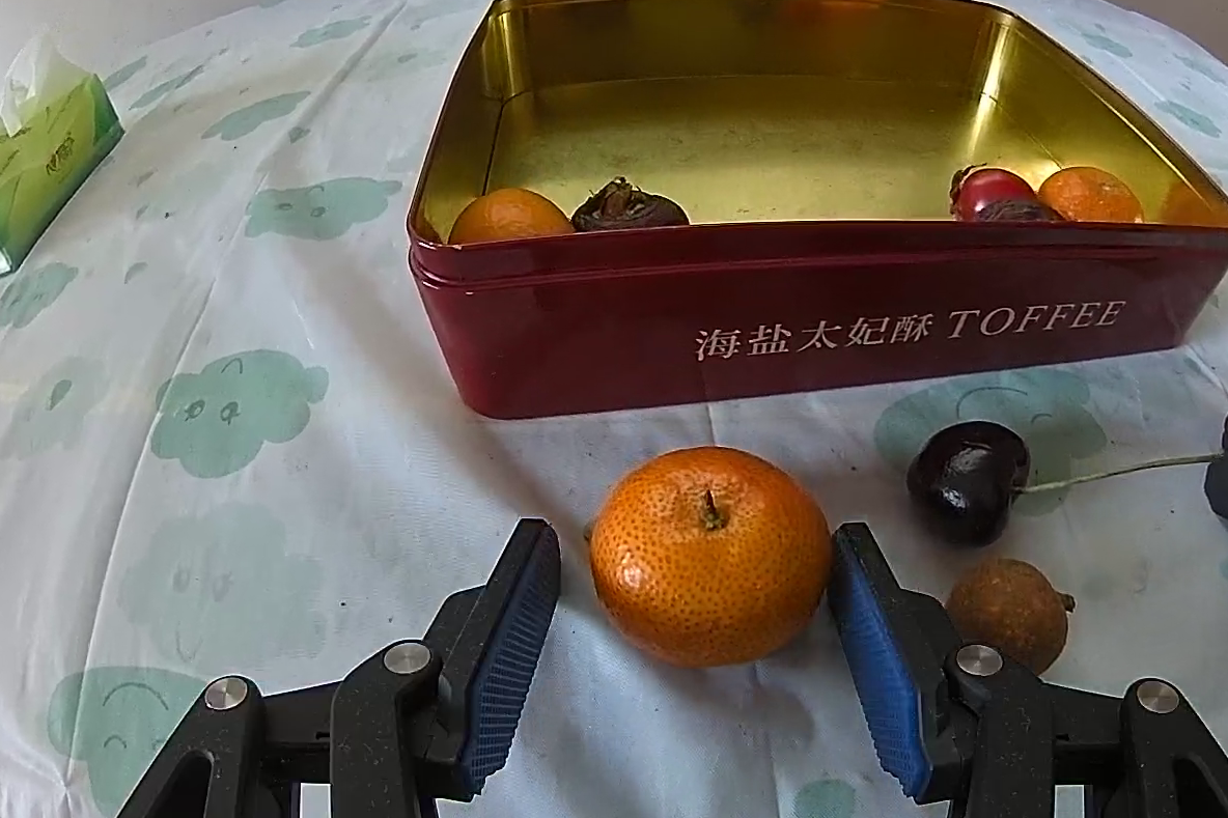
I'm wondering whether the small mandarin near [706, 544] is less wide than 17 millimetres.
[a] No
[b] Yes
a
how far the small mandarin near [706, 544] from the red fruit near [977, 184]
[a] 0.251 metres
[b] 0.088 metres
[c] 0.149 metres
c
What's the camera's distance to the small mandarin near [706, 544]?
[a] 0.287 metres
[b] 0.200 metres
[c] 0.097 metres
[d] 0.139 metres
c
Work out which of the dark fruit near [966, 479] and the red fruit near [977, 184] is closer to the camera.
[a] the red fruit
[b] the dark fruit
b
